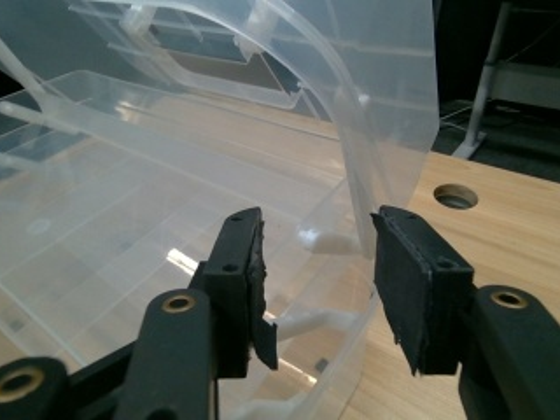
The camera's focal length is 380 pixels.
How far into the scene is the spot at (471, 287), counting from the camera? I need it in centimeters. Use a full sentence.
Along the camera's viewing axis, the spot at (471, 287) is 7.1 centimeters out.
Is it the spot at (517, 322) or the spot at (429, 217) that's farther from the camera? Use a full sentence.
Of the spot at (517, 322) and the spot at (429, 217), the one farther from the camera is the spot at (429, 217).
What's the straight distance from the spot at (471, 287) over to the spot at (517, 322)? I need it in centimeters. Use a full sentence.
The segment joining the spot at (471, 287) and the spot at (517, 322) has a length of 1.1 centimeters.
